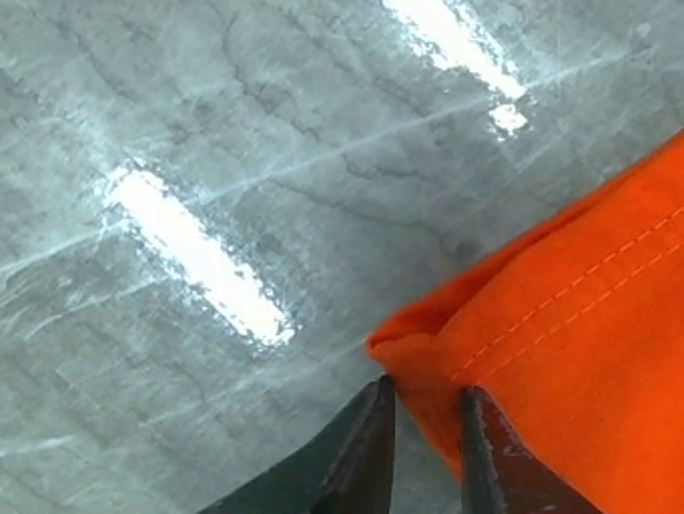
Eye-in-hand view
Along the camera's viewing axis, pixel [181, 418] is 6.3 in out.
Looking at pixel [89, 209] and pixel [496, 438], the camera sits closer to pixel [496, 438].
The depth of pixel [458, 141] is 5.8 in.
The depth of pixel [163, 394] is 6.3 in.
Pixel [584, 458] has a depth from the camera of 6.0 in.
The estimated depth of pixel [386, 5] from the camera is 5.7 in.
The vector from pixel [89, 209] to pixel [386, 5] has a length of 2.6 in.
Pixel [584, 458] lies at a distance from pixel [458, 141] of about 2.7 in.
